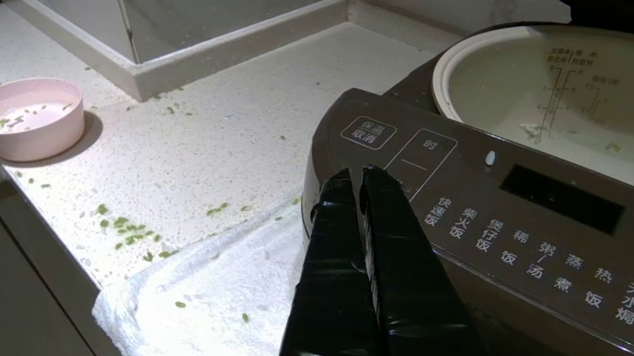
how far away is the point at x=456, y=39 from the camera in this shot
About 69.8 centimetres from the camera.
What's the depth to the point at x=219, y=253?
Maybe 39.2 centimetres.
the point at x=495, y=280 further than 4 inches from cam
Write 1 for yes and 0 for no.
1
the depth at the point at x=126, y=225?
Its depth is about 42.6 centimetres.
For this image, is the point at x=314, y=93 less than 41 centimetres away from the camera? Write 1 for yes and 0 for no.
0
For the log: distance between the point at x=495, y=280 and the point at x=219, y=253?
About 28.9 centimetres.
